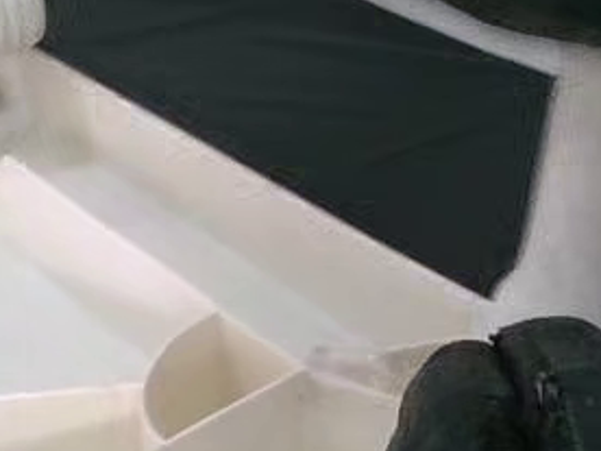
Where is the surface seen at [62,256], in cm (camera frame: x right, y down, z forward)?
(-6.8, 0.9, 27.4)

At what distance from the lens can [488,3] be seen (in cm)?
13.5

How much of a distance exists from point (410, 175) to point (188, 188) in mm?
103

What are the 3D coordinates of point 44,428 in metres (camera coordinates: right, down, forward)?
(-0.054, 0.044, 0.201)

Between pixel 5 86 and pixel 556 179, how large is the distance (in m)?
0.24

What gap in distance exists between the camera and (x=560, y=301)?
0.17m

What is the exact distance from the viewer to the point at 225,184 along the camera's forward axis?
0.29 metres

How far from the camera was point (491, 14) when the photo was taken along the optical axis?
137mm

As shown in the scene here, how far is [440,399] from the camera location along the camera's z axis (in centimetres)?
7.8

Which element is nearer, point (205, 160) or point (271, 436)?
point (271, 436)

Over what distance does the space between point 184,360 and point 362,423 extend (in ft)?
0.16

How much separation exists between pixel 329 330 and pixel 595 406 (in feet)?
0.61

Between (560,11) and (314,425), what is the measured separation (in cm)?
10.6

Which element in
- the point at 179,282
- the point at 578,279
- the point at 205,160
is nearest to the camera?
the point at 578,279

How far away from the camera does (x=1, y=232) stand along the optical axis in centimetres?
29.0

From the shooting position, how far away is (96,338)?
244mm

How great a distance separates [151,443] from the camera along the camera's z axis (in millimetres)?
190

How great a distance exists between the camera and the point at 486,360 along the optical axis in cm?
8.5

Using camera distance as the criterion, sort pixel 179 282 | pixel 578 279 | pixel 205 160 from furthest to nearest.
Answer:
pixel 205 160 → pixel 179 282 → pixel 578 279

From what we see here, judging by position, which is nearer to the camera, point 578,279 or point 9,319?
point 578,279

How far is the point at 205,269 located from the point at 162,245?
0.02 metres

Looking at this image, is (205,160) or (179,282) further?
(205,160)

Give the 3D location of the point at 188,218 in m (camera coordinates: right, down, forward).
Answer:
(-0.035, -0.002, 0.304)
